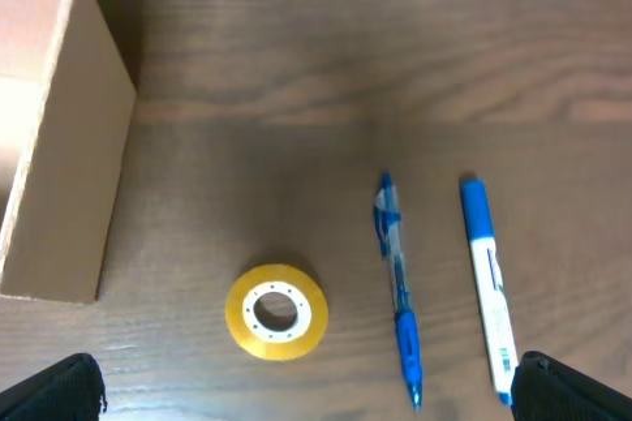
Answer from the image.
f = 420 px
**Question:** distance from fingertips to the box at (13, 89) in metres? Reply in plain English.
**Answer:** Distance is 0.265 m.

